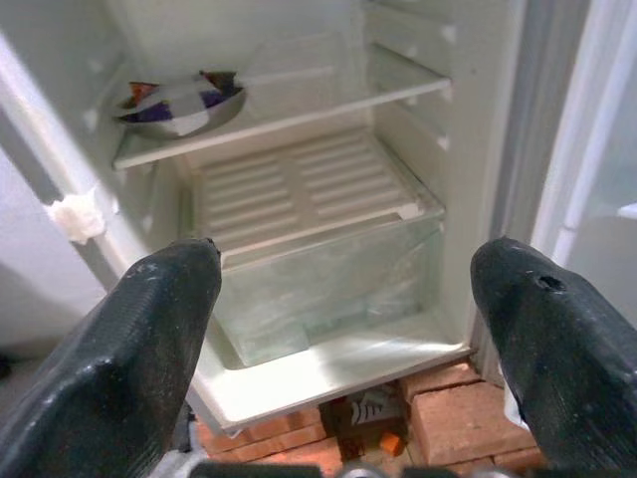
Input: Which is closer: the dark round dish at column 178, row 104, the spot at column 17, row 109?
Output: The spot at column 17, row 109.
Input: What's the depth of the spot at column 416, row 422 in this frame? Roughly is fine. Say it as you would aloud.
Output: Sixty-nine centimetres.
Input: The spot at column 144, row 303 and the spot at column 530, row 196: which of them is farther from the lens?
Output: The spot at column 530, row 196.
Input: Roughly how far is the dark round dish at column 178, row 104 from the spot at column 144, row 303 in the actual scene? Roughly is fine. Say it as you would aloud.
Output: Forty-three centimetres.
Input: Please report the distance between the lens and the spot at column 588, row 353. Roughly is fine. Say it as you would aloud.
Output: Six centimetres.
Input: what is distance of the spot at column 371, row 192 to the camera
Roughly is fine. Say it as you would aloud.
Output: Fifty-nine centimetres.
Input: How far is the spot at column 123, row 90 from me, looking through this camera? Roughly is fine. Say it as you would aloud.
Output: Fifty-one centimetres.
